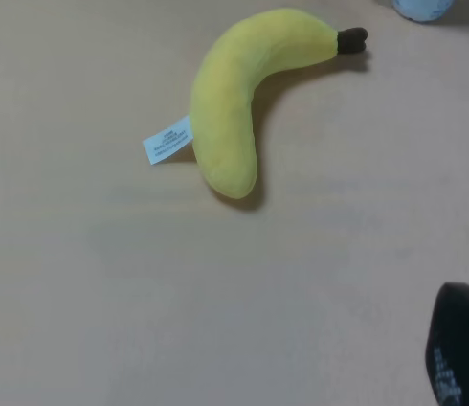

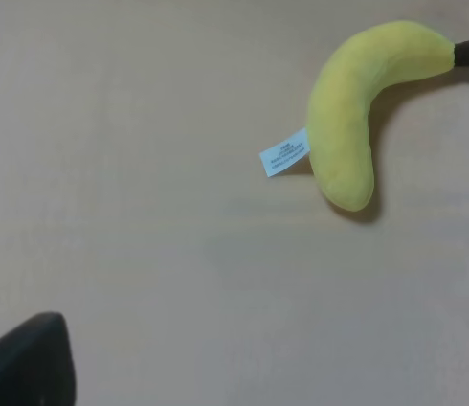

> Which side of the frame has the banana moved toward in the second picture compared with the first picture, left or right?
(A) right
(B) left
A
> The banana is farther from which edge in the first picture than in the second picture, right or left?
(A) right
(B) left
A
